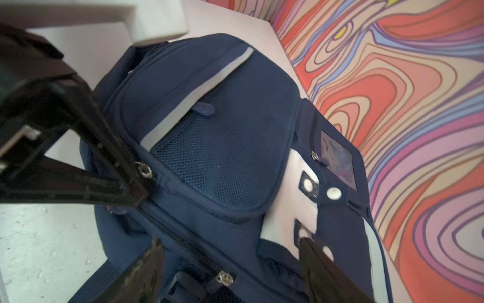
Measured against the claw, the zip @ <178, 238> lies left.
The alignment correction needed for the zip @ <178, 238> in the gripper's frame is 46 millimetres left and 30 millimetres down.
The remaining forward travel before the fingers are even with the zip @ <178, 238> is 28 millimetres.
